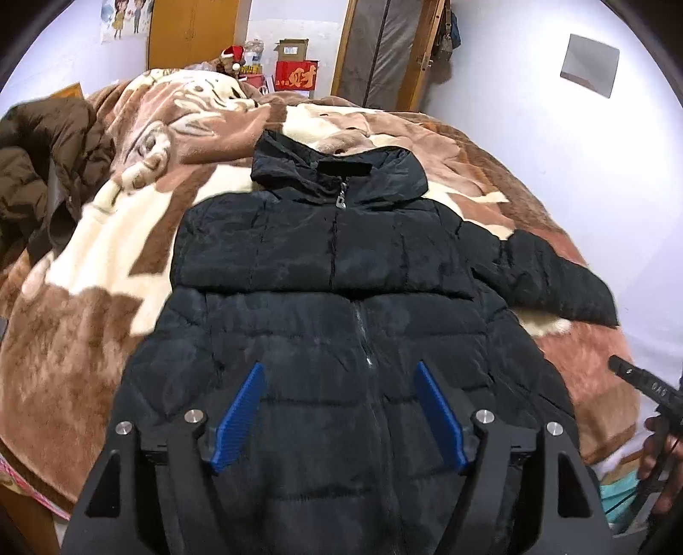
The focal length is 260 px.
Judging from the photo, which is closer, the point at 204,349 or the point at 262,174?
the point at 204,349

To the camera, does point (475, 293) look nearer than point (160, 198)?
Yes

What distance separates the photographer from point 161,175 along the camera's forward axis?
1.578ft

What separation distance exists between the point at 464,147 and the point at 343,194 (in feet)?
2.110

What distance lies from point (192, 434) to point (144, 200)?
1.775 ft

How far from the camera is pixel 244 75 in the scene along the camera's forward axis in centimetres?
156.4

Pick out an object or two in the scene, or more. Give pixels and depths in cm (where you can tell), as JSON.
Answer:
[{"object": "brown puffer coat", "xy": [38, 170]}, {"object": "black puffer jacket", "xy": [341, 265], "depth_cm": 31.2}]

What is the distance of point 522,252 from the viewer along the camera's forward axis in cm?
37.7

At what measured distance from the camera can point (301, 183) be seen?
39.4 cm

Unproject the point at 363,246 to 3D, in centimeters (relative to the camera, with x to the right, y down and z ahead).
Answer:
(3.3, -6.0, 33.4)

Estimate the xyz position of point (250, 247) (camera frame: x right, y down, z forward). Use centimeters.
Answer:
(-10.8, -5.7, 31.2)

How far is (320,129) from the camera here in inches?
24.74

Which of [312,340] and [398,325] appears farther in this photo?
[398,325]

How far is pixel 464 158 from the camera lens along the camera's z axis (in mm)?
723

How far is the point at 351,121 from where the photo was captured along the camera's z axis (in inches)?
26.91

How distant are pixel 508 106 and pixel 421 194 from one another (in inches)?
65.57

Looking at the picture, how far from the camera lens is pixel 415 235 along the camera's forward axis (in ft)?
1.201

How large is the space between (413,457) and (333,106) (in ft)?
3.492
